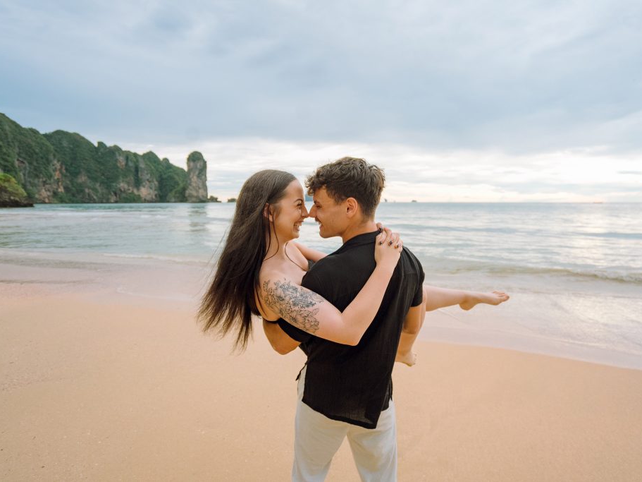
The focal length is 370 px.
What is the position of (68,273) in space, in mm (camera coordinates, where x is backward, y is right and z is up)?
(-9390, -6149, -796)

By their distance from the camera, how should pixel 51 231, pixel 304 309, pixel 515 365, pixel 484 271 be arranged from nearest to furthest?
pixel 304 309, pixel 515 365, pixel 484 271, pixel 51 231

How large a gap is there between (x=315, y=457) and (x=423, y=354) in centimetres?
308

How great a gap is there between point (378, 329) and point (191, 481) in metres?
2.04

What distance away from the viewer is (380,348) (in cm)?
156

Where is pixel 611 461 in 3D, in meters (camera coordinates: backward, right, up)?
(-2.74, 2.20, -1.67)

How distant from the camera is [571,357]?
4.54 meters

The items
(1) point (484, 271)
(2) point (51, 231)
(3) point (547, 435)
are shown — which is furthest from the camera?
(2) point (51, 231)

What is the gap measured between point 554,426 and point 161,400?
11.6ft

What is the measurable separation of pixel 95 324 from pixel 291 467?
4019 mm

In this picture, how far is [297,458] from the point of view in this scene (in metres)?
1.83

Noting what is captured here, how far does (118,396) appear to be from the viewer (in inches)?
141

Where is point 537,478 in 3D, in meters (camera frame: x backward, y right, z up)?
(-2.62, 1.55, -1.70)

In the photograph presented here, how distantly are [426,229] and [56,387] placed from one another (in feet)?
98.5

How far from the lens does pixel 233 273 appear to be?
1.65 metres

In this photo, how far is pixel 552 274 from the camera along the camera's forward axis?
10968 mm

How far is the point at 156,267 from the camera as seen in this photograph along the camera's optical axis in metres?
10.7

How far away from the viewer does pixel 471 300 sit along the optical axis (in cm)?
257

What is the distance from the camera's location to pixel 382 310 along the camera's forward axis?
1523 mm

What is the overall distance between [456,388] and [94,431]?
329cm

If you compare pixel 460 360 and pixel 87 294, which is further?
pixel 87 294

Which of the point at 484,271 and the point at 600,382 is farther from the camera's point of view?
the point at 484,271

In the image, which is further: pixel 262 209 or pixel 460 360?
pixel 460 360
